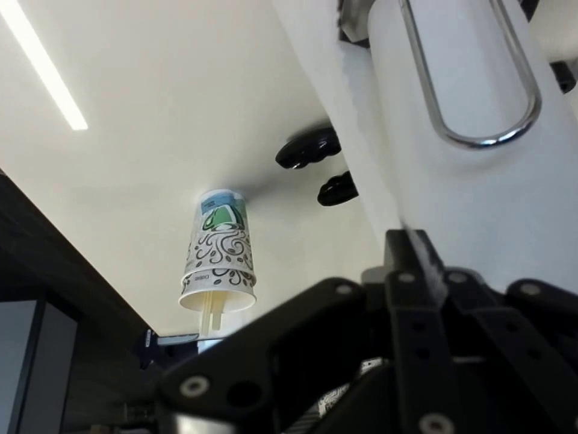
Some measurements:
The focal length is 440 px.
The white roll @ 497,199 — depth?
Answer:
I'd estimate 185 millimetres.
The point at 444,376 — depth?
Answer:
I'd estimate 78 millimetres.
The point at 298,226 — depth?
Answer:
I'd estimate 673 millimetres.
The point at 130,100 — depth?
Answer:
I'd estimate 430 millimetres.
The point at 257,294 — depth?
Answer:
I'd estimate 921 millimetres.
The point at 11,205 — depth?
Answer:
I'd estimate 2127 millimetres.
